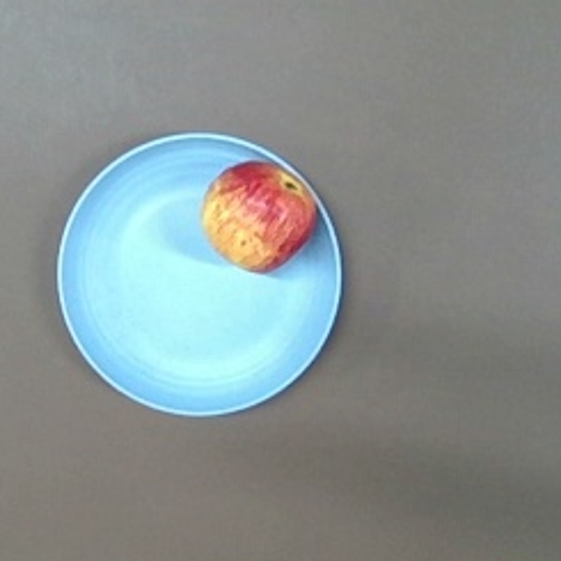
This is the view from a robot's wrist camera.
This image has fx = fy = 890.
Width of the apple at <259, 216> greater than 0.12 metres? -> No.
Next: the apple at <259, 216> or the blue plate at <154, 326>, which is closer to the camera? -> apple
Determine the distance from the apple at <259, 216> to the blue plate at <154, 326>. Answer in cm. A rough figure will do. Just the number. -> 13
